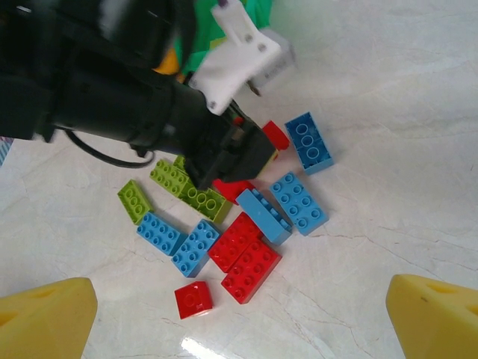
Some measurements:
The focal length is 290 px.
- If the blue lego at pixel (274, 227) and the blue brick at pixel (191, 257) traded places in a tray, with the blue lego at pixel (274, 227) moving to where the blue brick at pixel (191, 257) is, which way in the image would the blue lego at pixel (274, 227) move, left or right?
- Left.
- Turn this picture upside down. Is the blue brick at pixel (191, 257) then on the left or right of the blue lego at pixel (274, 227)?
- Right.
